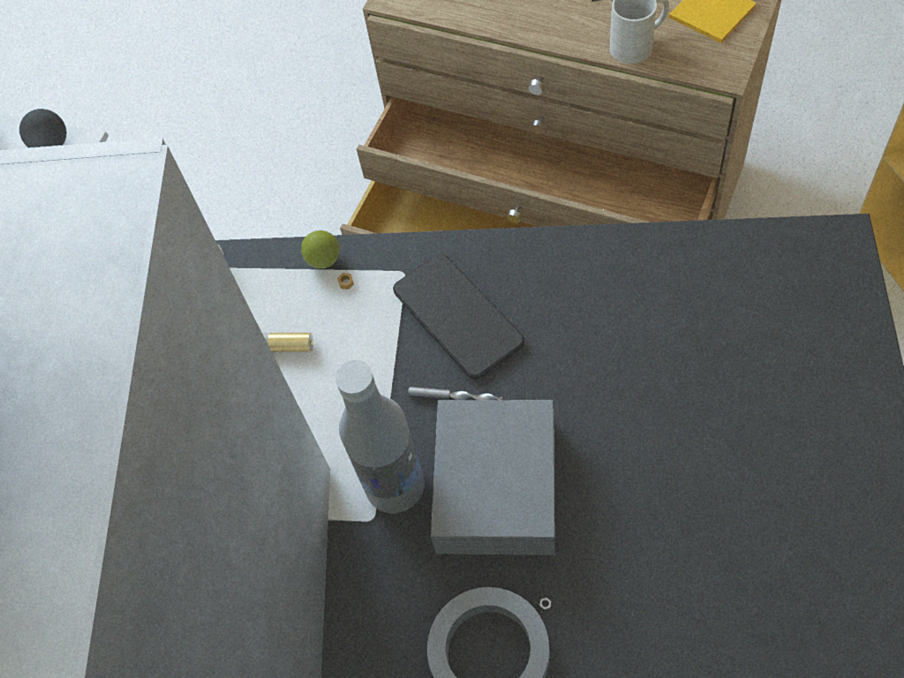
### What is the direct line distance between the battery at <290, 342> and the bottle at <378, 441>?
25.7 cm

### How far away does the bottle at <378, 441> sit from the point where this was shot?
88.8 cm

### what's the real distance the ball at <320, 249> to the phone at <458, 316>
17.0 cm

### How far back from the lens is the battery at <290, 342>?
110.4 cm

### Is the surface at <20, 328> nearer to the point the photo was taken from than the phone at <458, 316>? Return a boolean.
True

### How distant is the surface at <443, 283> from the surface at <863, 374>?
44.5 cm

### Find the distance between the ball at <320, 249> and the camera.
113.8 cm

### How far away from the viewer does the surface at <104, 453> sit?
52.0 cm

